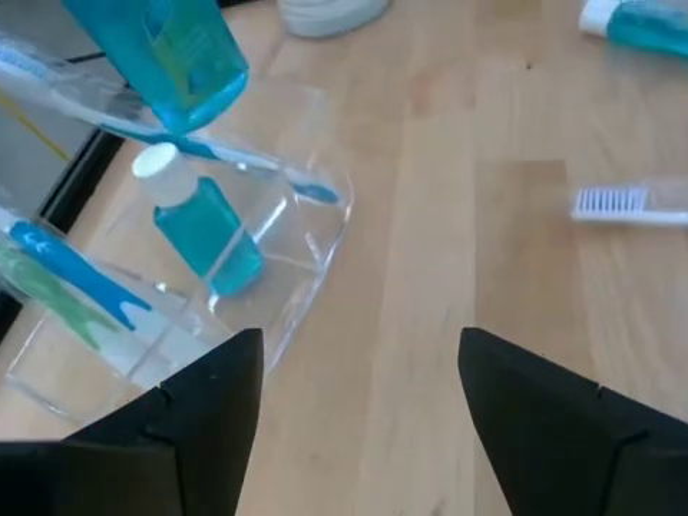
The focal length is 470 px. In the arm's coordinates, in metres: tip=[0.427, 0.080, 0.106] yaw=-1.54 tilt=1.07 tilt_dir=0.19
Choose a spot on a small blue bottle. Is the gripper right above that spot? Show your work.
Small blue bottle: pixel (195, 220)
Going straight down, the gripper lands at: (416, 475)
Gap right in the picture ≈ -0.082 m
Gap up in the picture ≈ 0.104 m
Picture right, in the arm's axes = (cos(yaw), sin(yaw)) = (cos(-1.54), sin(-1.54)) = (0.031, -1.000)
Picture up, in the arm's axes = (-sin(yaw), cos(yaw)) = (1.000, 0.031)
Move = gap right × picture right + gap up × picture up = -0.082 × (0.031, -1.000) + 0.104 × (1.000, 0.031) = (0.101, 0.085) m
New position = tip + move = (0.427, 0.080) + (0.101, 0.085) = (0.528, 0.165) m
Length of the move = √(0.101² + 0.085²) = 0.132 m
Lined up (within 0.02 m)? 0.132 ≥ 0.02, so no
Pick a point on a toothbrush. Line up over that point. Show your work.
Toothbrush: pixel (2, 65)
Going straight down, the gripper lands at: (416, 475)
Gap right in the picture ≈ -0.129 m
Gap up in the picture ≈ 0.124 m
Picture right, in the arm's axes = (cos(yaw), sin(yaw)) = (cos(-1.54), sin(-1.54)) = (0.031, -1.000)
Picture up, in the arm's axes = (-sin(yaw), cos(yaw)) = (1.000, 0.031)
Move = gap right × picture right + gap up × picture up = -0.129 × (0.031, -1.000) + 0.124 × (1.000, 0.031) = (0.120, 0.133) m
New position = tip + move = (0.427, 0.080) + (0.120, 0.133) = (0.547, 0.213) m
Length of the move = √(0.120² + 0.133²) = 0.179 m
Lined up to begin with (within 0.02 m)? 0.179 ≥ 0.02, so no
